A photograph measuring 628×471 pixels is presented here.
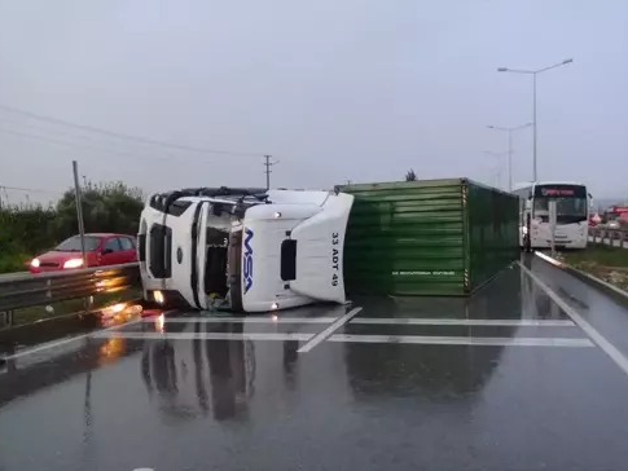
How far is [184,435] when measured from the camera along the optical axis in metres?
5.54

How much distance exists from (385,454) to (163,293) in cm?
853

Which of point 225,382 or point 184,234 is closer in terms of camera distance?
point 225,382

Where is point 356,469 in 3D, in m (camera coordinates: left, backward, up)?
(-0.28, -4.78, -1.55)

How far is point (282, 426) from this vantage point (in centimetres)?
577

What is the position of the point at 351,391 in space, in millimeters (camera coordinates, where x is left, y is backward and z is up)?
(-358, -6889, -1490)

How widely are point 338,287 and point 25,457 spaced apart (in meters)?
8.96

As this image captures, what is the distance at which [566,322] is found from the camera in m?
11.3

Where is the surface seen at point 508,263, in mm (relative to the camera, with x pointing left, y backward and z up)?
(-6721, -25095, -964)

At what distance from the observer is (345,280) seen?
1616cm

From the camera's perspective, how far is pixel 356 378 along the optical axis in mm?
7457

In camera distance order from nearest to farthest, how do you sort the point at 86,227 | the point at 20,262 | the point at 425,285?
the point at 425,285 → the point at 20,262 → the point at 86,227

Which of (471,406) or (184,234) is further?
(184,234)

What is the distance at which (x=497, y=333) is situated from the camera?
10.3 m

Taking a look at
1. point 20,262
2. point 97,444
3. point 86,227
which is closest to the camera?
point 97,444

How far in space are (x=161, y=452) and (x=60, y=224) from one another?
36.2 meters

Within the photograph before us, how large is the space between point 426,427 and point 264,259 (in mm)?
6805

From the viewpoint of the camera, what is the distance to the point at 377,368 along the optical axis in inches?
314

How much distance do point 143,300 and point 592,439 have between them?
10362 millimetres

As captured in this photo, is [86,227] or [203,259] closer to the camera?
[203,259]

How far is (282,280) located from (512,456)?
26.1 feet

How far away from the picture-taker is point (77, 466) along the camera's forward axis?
16.0 feet

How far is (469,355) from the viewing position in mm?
8661
